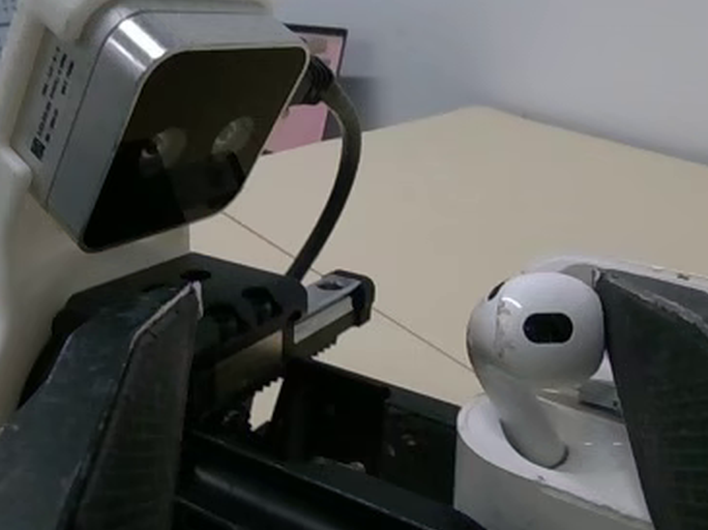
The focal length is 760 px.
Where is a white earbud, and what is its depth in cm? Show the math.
Pixel: (538, 329)
Edge pixels: (503, 423), (561, 273)
Apparent size = sqrt((561 - 503)^2 + (423 - 273)^2) = 161 px
Actual size ≈ 2.2 cm
Distance = focal length * actual size / apparent size = 760 * 2.2 / 161 = 10.4 cm
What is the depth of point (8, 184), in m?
0.114
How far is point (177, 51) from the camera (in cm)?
10.4
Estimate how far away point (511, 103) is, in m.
0.855
